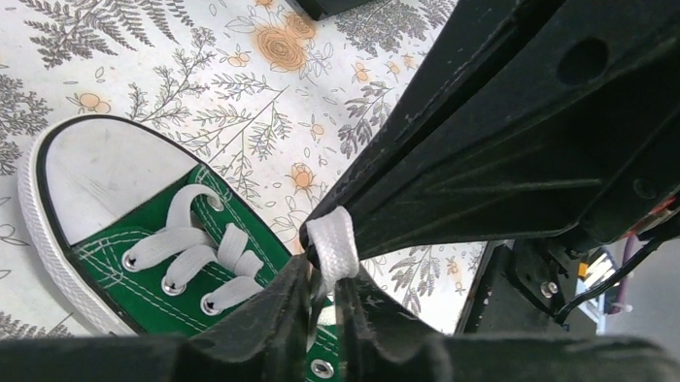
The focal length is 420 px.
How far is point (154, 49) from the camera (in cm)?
27.1
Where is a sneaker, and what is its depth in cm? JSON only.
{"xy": [159, 252], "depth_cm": 16.7}
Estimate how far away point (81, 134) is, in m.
0.179
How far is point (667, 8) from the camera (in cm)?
6.5
